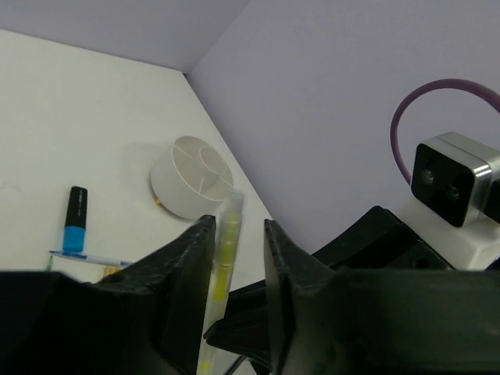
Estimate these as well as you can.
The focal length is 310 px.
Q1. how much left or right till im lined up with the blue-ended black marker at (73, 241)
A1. Looks like 9.2 in to the left.

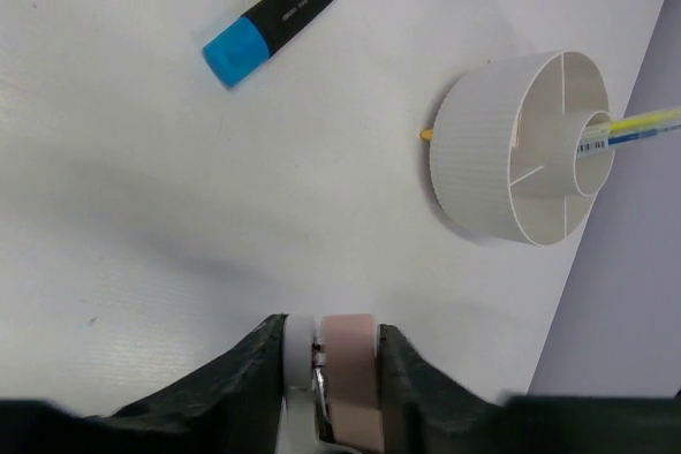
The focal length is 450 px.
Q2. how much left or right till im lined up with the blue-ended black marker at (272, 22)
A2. Looks like 1.7 in to the left.

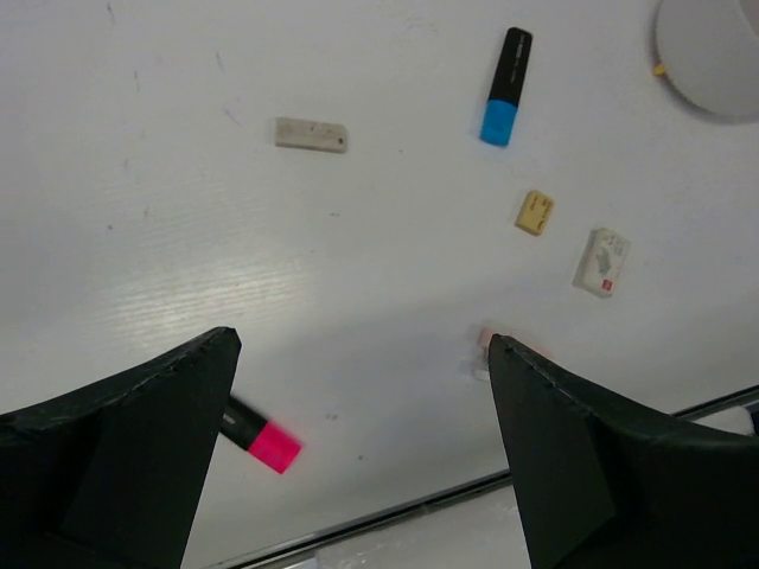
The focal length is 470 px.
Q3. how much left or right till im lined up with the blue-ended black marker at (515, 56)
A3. Looks like 4.7 in to the right.

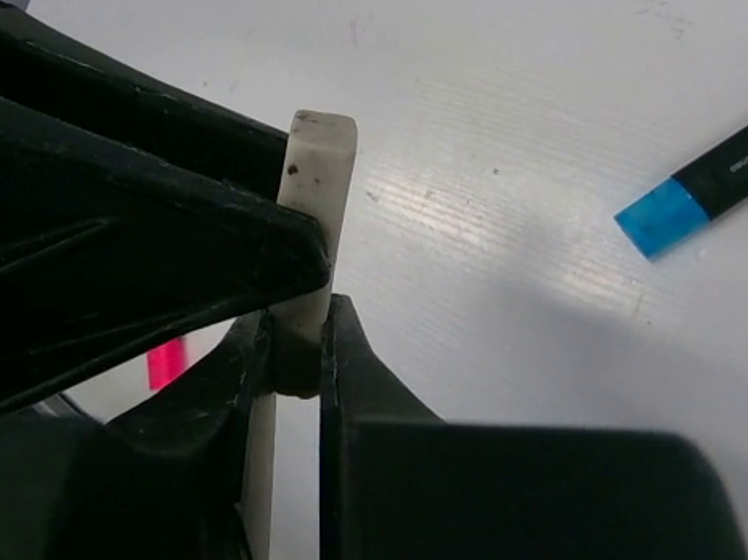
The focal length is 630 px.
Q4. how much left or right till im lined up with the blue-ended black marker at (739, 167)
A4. Looks like 7.5 in to the right.

